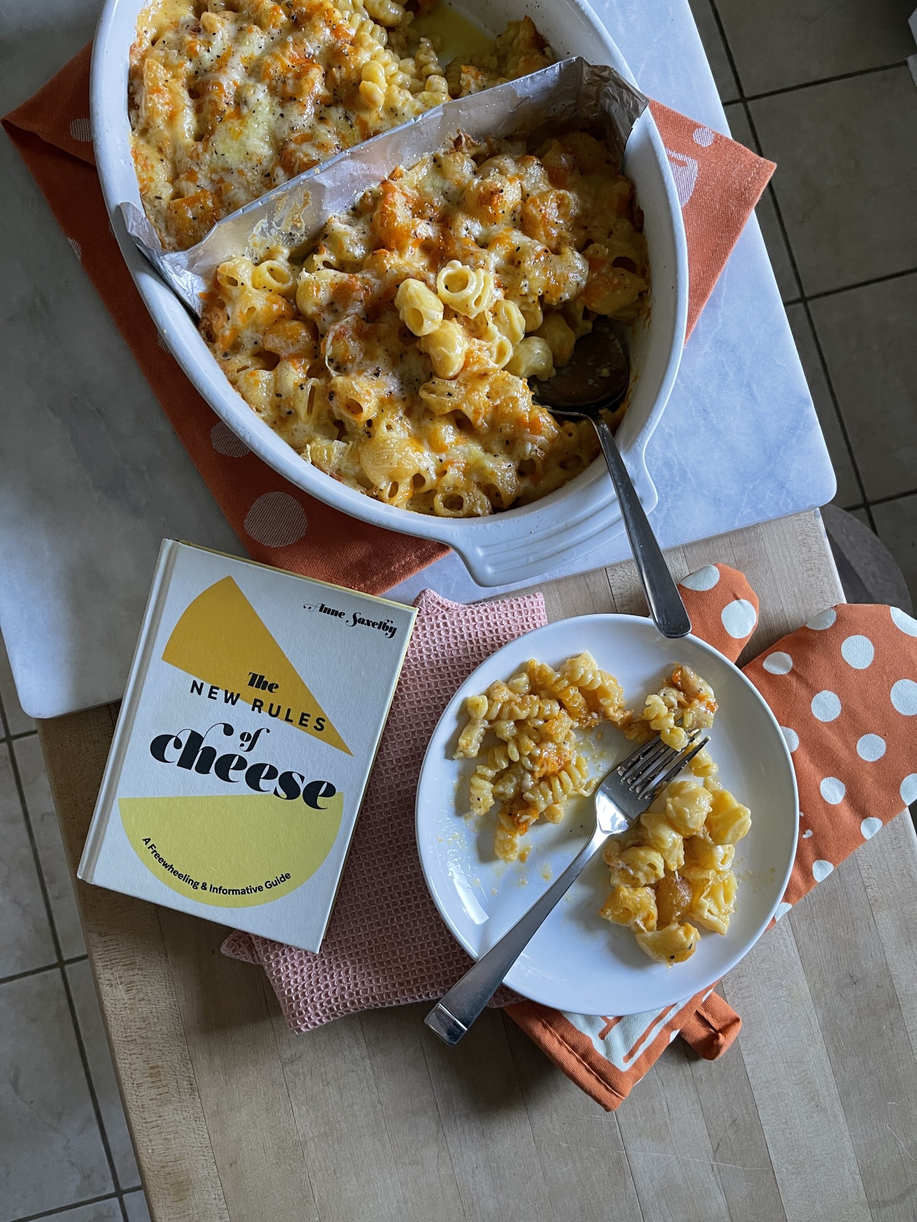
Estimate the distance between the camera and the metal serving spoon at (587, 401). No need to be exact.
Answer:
694 mm
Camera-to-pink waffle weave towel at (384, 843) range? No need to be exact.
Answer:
736 mm
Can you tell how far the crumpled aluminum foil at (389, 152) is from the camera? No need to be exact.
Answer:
685 mm
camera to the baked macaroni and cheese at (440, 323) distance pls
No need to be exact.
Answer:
667 mm
